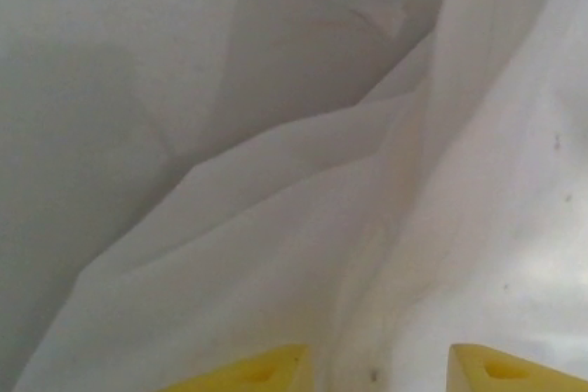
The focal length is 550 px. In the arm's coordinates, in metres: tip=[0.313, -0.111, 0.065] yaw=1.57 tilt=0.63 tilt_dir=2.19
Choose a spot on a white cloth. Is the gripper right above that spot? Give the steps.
White cloth: pixel (581, 196)
Going straight down, the gripper lands at: (297, 308)
Gap right in the image ≈ 0.072 m
Gap up in the image ≈ 0.022 m
Image right, in the arm's axes = (cos(yaw), sin(yaw)) = (cos(1.57), sin(1.57)) = (0.001, 1.000)
Image up, in the arm's axes = (-sin(yaw), cos(yaw)) = (-1.000, 0.001)
Move = gap right × image right + gap up × image up = 0.072 × (0.001, 1.000) + 0.022 × (-1.000, 0.001) = (-0.022, 0.072) m
Target = tip + move = (0.313, -0.111) + (-0.022, 0.072) = (0.291, -0.039) m
Length of the move = √((-0.022)² + 0.072²) = 0.075 m
Lined up (within 0.02 m)? 0.075 ≥ 0.02, so no
